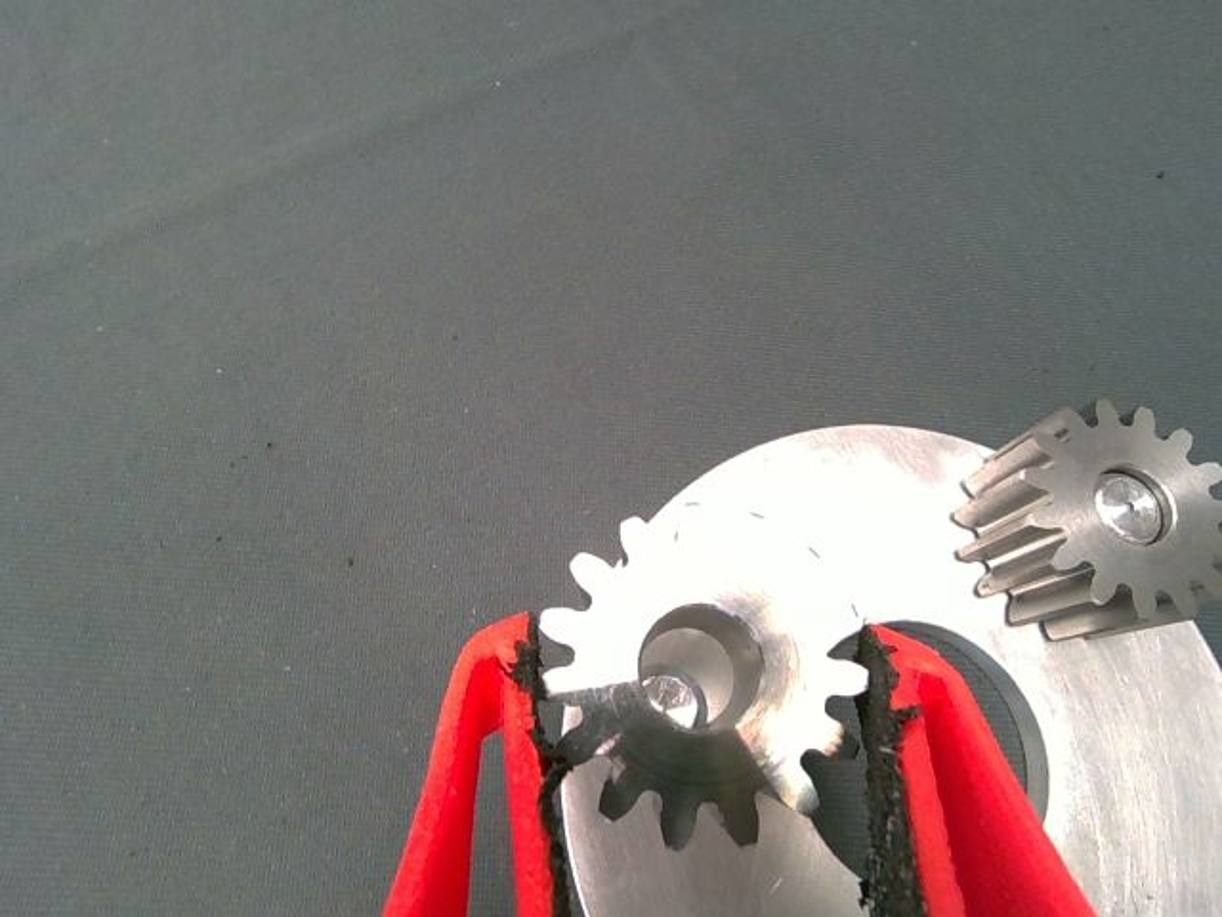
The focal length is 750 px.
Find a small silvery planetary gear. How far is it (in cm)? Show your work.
Location: (1093, 516)
Edge pixels: (1081, 417), (1101, 635)
Apparent size = sqrt((1101 - 1081)^2 + (635 - 417)^2) = 219 px
Actual size: about 3.9 cm
Depth = focal length * actual size / apparent size = 750 * 3.9 / 219 = 13.4 cm
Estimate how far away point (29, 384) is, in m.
0.158
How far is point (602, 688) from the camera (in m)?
0.086
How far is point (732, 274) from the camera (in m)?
0.181
